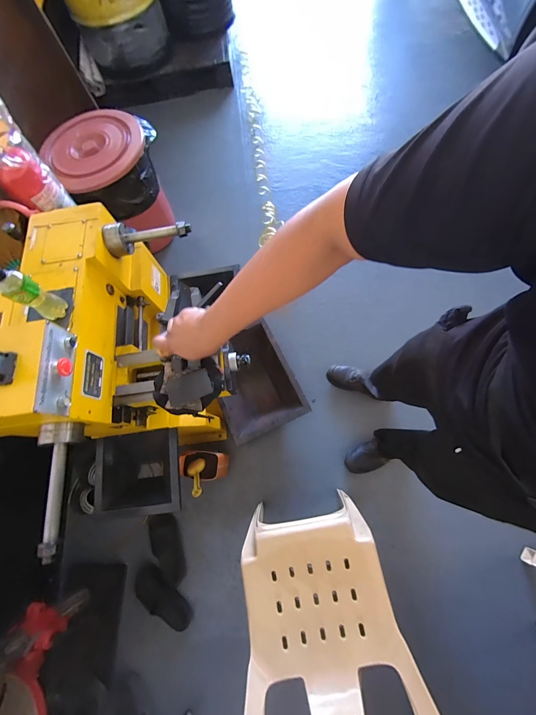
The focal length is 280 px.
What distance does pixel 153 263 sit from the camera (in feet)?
3.454

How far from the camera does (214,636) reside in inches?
40.66

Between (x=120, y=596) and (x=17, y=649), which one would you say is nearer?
(x=17, y=649)

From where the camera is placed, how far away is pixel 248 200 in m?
1.723

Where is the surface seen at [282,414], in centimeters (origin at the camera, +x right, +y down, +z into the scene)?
(6.4, 24.3, 120.9)

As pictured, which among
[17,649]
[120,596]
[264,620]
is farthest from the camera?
[120,596]

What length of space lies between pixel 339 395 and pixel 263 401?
0.362 meters

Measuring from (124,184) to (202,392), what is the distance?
3.713 ft

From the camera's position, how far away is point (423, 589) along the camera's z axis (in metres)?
1.038

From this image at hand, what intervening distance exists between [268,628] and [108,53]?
10.253 feet

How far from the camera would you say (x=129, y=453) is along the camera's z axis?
1.005m

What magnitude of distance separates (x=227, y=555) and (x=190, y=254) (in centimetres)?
152.7

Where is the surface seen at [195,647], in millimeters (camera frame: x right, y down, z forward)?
(-263, 1044, 1027)

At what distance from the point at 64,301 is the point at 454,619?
1.620 m

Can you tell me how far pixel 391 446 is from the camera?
109.4cm

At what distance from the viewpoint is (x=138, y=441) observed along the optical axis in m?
1.030

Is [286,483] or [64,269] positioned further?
[286,483]

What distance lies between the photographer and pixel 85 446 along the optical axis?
1.218 m

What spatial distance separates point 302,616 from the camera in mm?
744

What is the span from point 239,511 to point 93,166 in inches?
65.73

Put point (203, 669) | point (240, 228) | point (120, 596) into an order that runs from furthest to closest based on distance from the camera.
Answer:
point (240, 228) > point (120, 596) > point (203, 669)

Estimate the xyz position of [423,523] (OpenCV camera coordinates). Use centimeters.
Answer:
(60.3, 64.3, 110.6)
